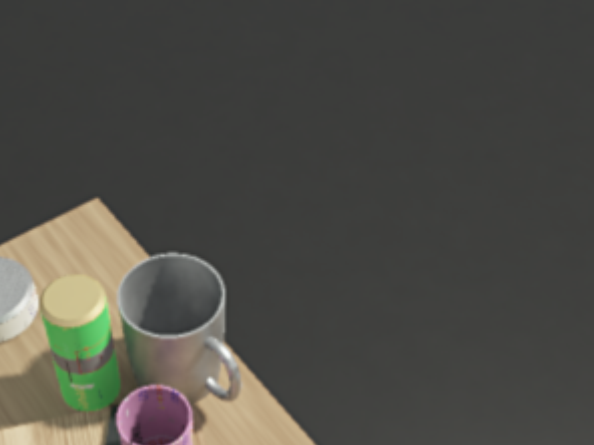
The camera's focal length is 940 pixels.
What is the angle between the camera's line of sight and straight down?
About 43 degrees.
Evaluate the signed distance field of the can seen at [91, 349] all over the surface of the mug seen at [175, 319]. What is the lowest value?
About 0.3 inches.
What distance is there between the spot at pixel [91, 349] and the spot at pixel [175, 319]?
About 4.9 inches.
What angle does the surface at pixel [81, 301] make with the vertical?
About 90 degrees.
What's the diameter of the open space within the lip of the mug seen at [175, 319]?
About 3.3 inches.
